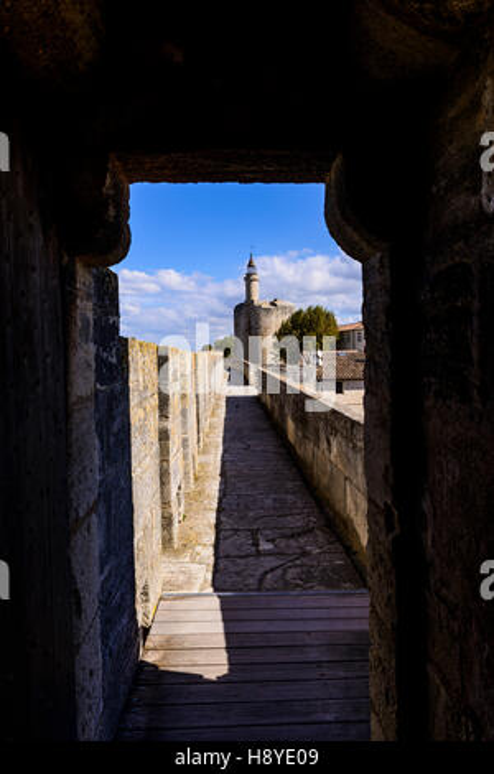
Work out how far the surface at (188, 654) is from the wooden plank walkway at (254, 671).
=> A straight line from the surface at (188, 654) to the wooden plank walkway at (254, 671) would be 1.1 ft long.
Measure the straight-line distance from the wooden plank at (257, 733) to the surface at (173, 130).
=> The distance separating the wooden plank at (257, 733) and the surface at (173, 130) is roughly 7.3 ft.
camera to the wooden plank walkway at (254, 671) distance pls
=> The depth of the wooden plank walkway at (254, 671) is 8.4 ft.
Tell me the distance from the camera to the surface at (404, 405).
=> The z-distance from the camera to the surface at (404, 405) is 5.6 ft.
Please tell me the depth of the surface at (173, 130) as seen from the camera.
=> The surface at (173, 130) lies at roughly 5.2 ft from the camera.
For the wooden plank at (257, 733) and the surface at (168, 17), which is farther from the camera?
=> Of the wooden plank at (257, 733) and the surface at (168, 17), the camera is farther from the wooden plank at (257, 733).
